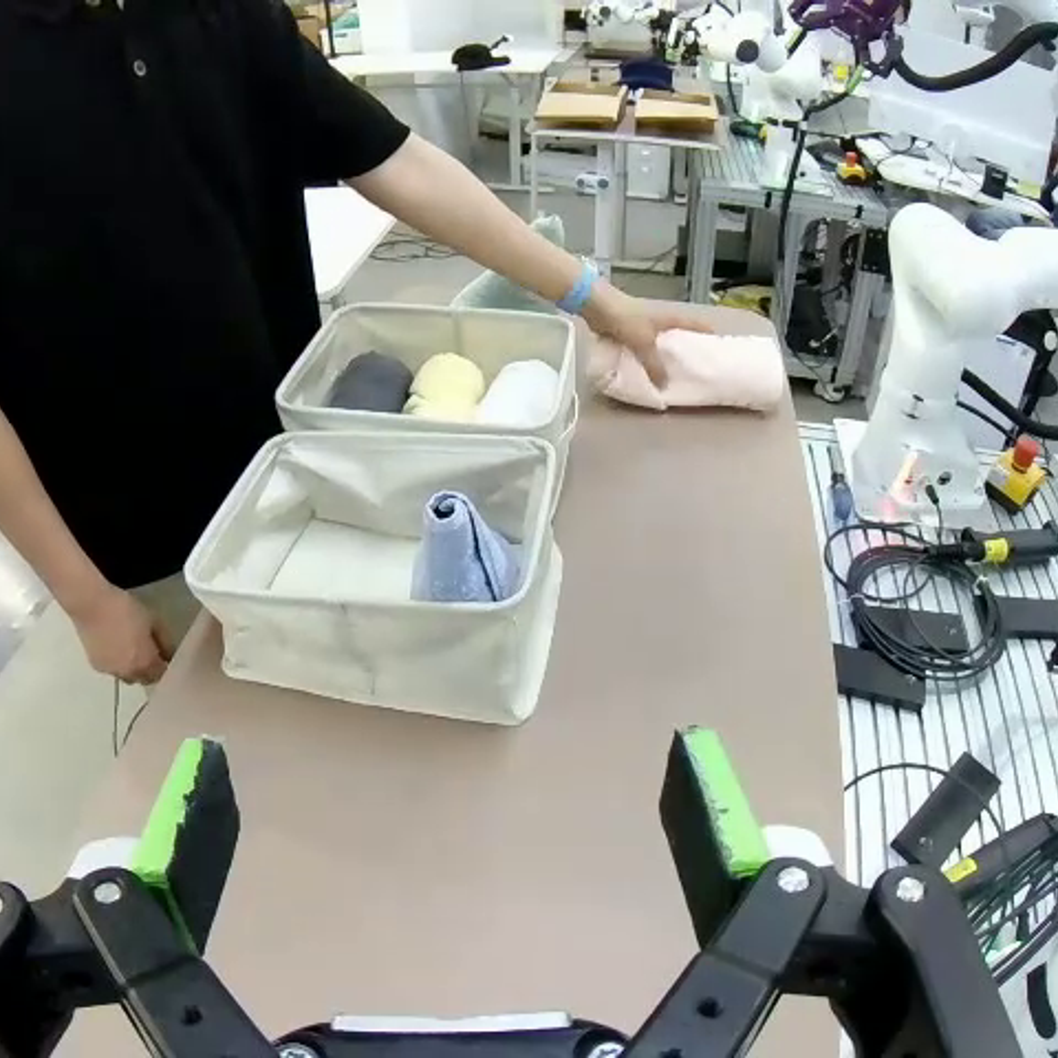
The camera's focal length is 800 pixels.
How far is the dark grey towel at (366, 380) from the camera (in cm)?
95.3
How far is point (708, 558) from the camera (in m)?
0.756
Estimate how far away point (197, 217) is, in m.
0.674
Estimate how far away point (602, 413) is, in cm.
94.8
